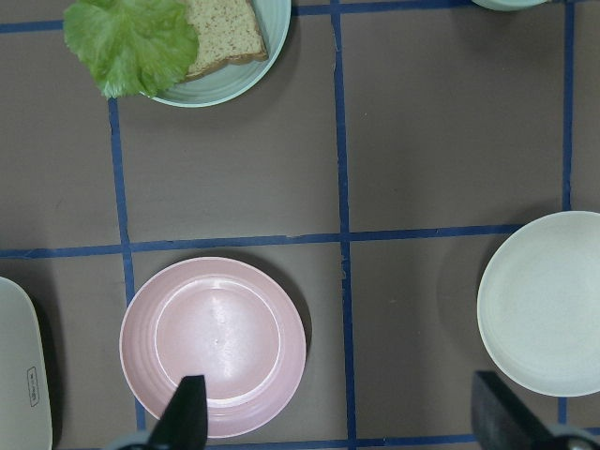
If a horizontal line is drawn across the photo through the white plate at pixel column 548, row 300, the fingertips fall below it.
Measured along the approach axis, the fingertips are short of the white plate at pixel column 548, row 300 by 31.9 cm.
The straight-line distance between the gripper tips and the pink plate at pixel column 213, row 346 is 36.3 cm.
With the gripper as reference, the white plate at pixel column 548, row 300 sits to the right.
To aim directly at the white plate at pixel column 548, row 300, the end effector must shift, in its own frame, down.
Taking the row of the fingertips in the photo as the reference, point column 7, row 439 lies below it.
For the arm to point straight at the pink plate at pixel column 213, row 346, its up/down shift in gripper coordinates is 11.6 cm down.
